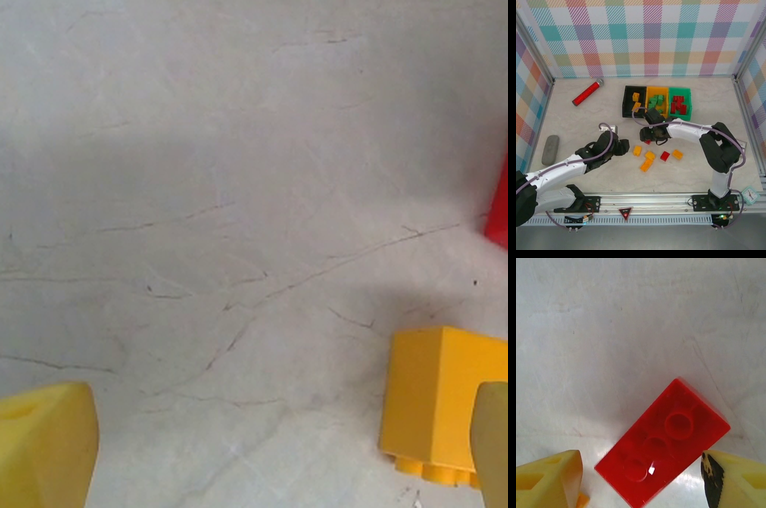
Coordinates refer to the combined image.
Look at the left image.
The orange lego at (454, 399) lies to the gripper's right.
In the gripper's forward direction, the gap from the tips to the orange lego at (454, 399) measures five centimetres.
